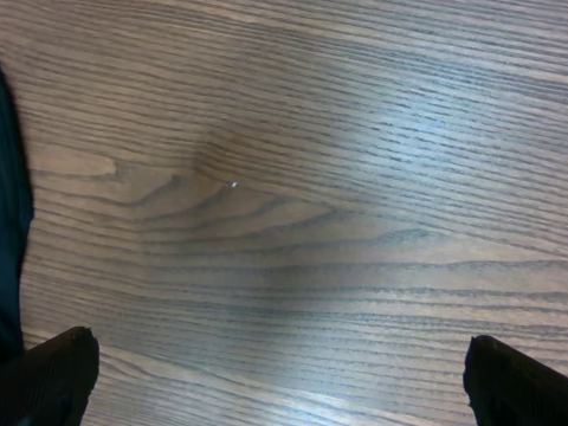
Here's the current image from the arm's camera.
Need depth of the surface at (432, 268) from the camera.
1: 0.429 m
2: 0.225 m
2
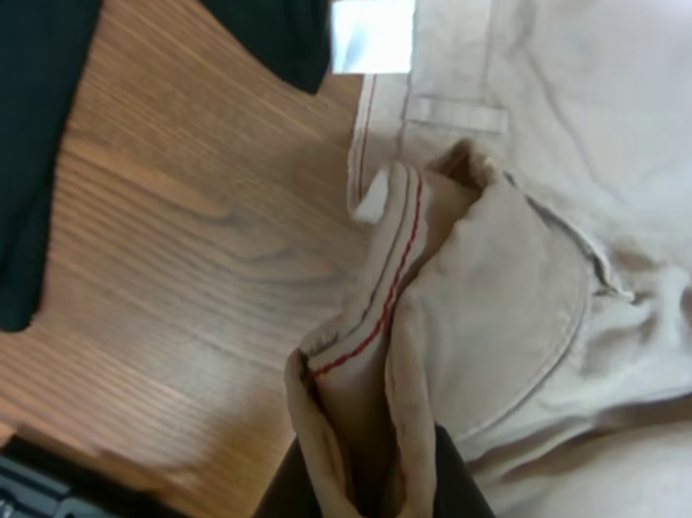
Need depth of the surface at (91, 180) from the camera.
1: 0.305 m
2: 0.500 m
1
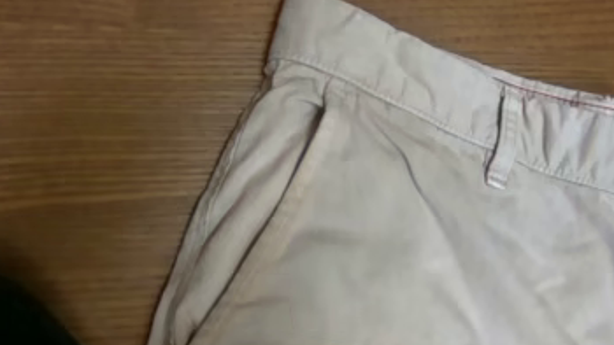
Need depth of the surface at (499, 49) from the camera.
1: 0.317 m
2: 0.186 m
1
